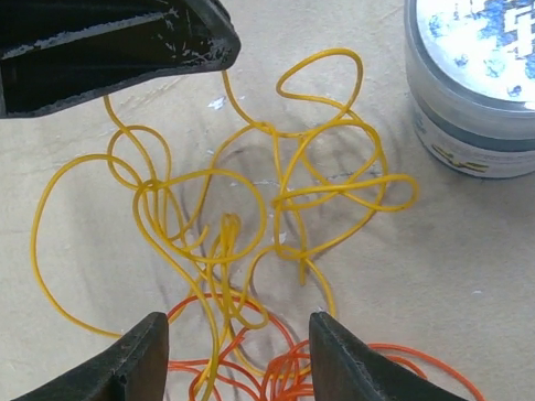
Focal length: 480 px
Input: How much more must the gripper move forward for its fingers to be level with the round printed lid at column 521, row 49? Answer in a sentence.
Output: To be level with the round printed lid at column 521, row 49, the gripper must still advance 34 millimeters.
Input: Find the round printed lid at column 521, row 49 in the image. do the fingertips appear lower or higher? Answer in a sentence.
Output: The fingertips are lower in the image.
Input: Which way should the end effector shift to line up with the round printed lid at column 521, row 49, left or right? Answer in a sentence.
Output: The round printed lid at column 521, row 49 is positioned to the gripper's right.
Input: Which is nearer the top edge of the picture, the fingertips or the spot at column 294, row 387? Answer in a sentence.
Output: The fingertips are closer to the top edge than the spot at column 294, row 387.
